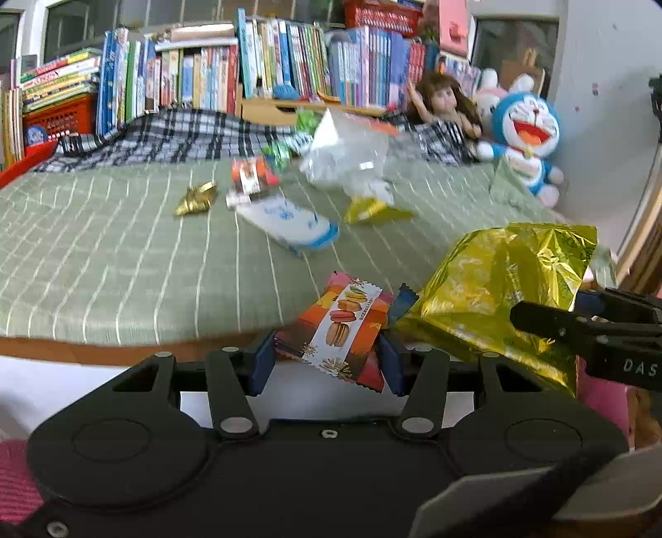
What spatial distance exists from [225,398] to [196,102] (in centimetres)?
76.8

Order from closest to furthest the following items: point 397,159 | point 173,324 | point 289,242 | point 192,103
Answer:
1. point 173,324
2. point 289,242
3. point 397,159
4. point 192,103

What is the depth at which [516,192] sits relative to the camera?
0.516 m

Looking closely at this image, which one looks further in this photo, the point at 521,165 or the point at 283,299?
the point at 521,165

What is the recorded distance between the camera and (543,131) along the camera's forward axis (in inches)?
19.50

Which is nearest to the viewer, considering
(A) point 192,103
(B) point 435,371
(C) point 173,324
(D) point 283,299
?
(B) point 435,371

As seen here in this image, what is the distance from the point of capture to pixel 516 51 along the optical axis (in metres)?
0.631

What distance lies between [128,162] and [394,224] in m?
0.458

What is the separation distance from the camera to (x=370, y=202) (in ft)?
1.091

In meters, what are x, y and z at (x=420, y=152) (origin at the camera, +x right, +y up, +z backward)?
(0.212, 0.251, -0.661)

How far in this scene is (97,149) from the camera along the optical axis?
508mm

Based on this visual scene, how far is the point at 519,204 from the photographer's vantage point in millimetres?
496

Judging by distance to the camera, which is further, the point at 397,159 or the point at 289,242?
the point at 397,159

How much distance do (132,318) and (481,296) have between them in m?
0.242

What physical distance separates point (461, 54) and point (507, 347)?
2.869 feet

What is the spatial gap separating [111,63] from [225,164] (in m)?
0.458

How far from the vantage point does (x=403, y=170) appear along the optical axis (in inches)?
20.27

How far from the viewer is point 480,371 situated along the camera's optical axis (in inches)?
3.19

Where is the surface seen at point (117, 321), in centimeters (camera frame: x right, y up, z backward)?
(-14.9, -4.3, -17.9)

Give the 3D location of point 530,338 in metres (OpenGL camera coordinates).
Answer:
(0.127, -0.049, -0.161)

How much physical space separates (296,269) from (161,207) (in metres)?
0.188

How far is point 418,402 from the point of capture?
6.8cm
